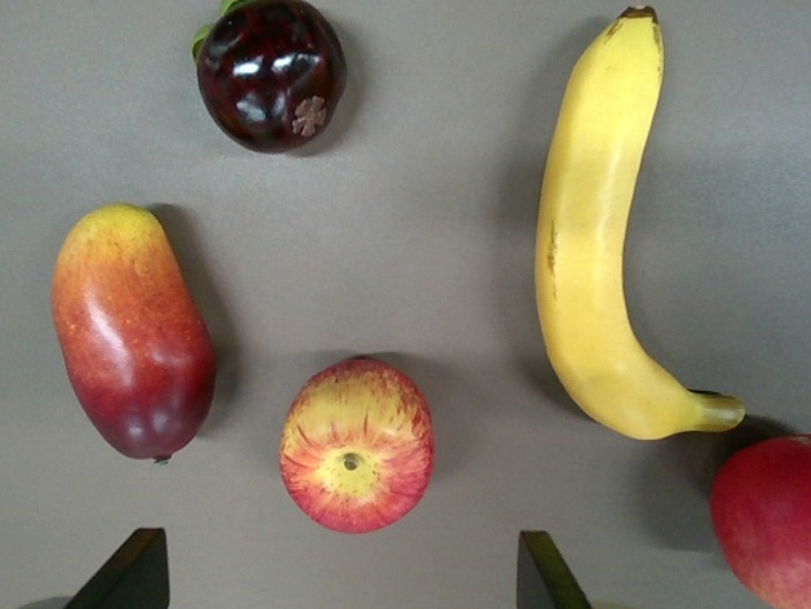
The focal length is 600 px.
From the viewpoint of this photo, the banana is 25.8 centimeters away.
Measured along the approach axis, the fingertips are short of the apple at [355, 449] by 8.8 centimeters.
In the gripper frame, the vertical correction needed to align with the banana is 3.2 centimeters up.
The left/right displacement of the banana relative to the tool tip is 11.6 centimeters right.
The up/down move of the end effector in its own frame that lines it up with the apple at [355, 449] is 0.7 centimeters up.
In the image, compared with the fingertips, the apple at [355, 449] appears higher.
